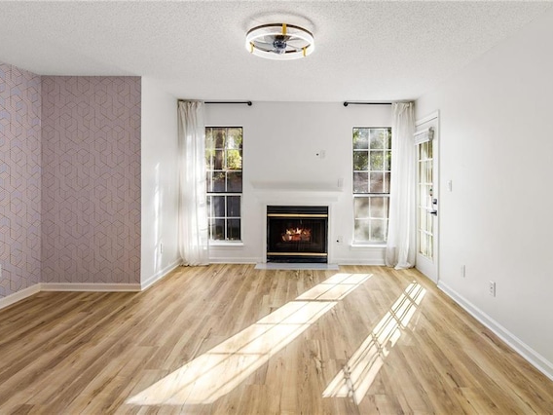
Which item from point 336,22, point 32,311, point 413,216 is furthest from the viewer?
point 413,216

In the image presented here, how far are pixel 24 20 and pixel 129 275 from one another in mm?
2670

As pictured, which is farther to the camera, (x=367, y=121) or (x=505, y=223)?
(x=367, y=121)

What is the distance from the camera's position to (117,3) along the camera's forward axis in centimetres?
256

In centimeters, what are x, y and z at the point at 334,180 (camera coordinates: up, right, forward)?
(42, 91, 565)

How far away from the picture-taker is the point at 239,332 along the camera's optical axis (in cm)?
304

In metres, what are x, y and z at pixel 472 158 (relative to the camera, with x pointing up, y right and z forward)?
(0.48, 1.93, 3.49)

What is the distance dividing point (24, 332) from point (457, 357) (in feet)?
11.2

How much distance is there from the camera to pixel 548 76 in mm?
2360

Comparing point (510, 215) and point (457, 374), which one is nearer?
point (457, 374)

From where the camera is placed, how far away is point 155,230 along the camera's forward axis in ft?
15.4

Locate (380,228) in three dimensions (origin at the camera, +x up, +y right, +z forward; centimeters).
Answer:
(-33, 166, 575)

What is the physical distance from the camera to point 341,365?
244 cm

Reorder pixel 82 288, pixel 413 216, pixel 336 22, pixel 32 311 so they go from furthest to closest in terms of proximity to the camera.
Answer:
1. pixel 413 216
2. pixel 82 288
3. pixel 32 311
4. pixel 336 22

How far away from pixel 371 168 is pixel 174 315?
147 inches

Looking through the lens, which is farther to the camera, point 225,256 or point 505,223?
point 225,256

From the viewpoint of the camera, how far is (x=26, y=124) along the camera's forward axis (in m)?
4.07

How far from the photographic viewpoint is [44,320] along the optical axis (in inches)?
133

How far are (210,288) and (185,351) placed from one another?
1660 millimetres

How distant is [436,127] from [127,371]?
417 centimetres

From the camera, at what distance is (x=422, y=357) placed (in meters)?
2.56

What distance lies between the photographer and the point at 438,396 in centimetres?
206

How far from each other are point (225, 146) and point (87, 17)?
3.11 m
